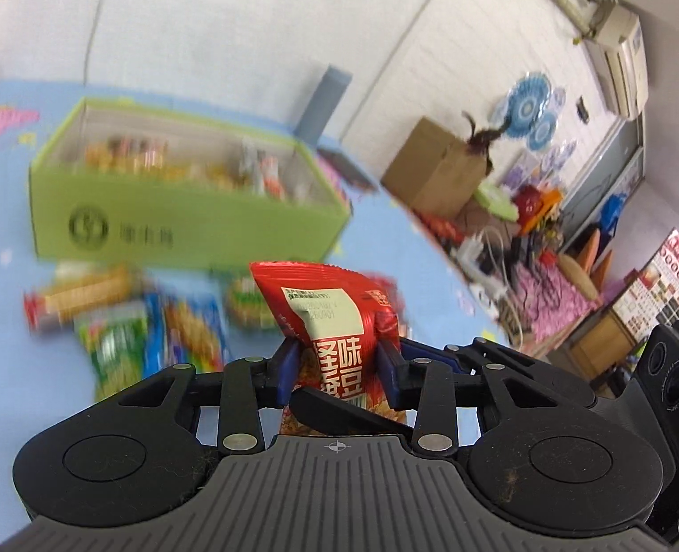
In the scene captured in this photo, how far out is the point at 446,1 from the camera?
2.008 feet

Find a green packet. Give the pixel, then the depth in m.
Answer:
[112, 349], 0.169 m

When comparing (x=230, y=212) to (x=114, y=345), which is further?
(x=230, y=212)

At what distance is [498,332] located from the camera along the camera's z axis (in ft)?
1.666

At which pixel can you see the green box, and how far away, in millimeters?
(188, 220), 241 millimeters

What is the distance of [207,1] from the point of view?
1.432ft

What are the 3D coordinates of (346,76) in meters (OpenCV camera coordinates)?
(0.014, -0.427, 0.618)

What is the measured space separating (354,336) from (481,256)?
0.855 meters

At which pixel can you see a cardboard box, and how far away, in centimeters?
[437, 167], 87.5 centimeters

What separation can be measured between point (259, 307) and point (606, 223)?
10.857ft

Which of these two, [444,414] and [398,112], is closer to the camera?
[444,414]

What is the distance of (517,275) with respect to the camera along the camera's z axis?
0.943 meters

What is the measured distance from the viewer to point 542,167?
1.429 m

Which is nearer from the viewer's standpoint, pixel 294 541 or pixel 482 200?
pixel 294 541

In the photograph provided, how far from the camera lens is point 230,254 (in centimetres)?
28.6

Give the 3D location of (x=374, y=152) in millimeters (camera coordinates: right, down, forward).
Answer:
(104, -369, 938)

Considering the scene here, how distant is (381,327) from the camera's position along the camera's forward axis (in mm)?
144

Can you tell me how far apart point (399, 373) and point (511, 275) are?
0.973m

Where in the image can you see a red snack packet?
[335, 319]

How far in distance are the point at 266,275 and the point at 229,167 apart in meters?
0.292

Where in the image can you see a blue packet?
(192,331)

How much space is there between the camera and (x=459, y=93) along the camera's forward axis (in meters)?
0.887
